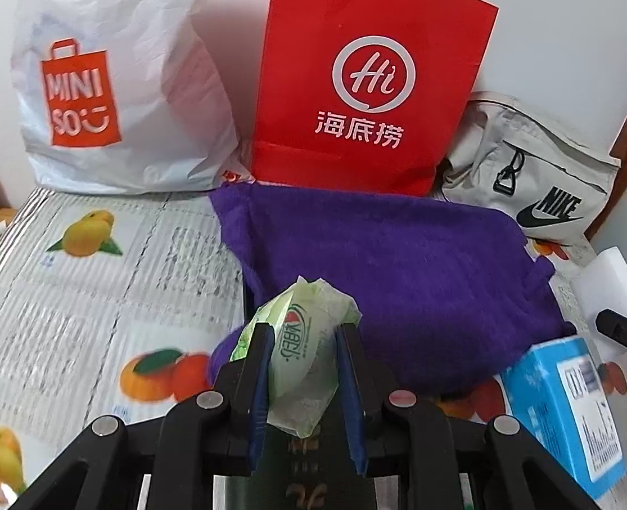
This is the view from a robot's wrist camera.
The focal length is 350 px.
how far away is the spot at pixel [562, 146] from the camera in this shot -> 37.3 cm
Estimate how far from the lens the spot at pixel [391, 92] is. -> 32.2 cm
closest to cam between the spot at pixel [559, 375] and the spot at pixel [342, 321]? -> the spot at pixel [342, 321]
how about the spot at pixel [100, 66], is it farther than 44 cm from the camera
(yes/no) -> no
